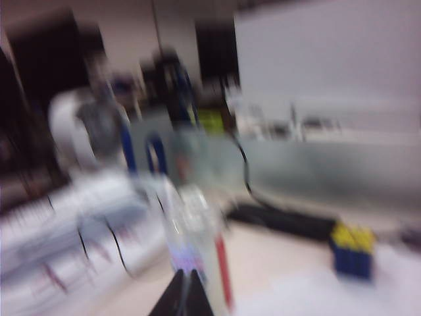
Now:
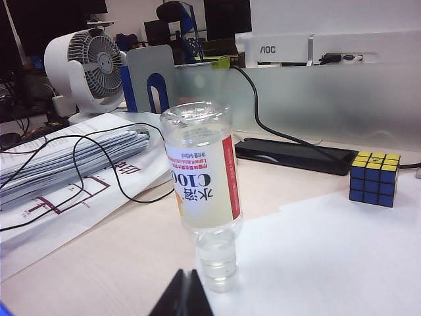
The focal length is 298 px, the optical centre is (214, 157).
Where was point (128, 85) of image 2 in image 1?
[128, 147]
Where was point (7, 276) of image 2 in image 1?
out of view
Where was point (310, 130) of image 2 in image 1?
[295, 193]
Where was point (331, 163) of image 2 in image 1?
[314, 230]
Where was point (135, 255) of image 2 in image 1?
out of view
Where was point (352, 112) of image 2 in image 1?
[332, 179]
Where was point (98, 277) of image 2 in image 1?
out of view
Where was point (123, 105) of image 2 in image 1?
[122, 159]
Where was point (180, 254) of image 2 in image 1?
out of view
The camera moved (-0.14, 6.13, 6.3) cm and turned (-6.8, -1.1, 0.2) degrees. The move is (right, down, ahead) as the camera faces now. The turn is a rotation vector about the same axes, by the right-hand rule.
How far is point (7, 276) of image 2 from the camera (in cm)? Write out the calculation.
In image 1: out of view, so can't triangulate
Depth ~ 39.1 cm
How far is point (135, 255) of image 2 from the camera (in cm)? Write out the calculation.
In image 1: out of view, so can't triangulate
Depth ~ 40.0 cm
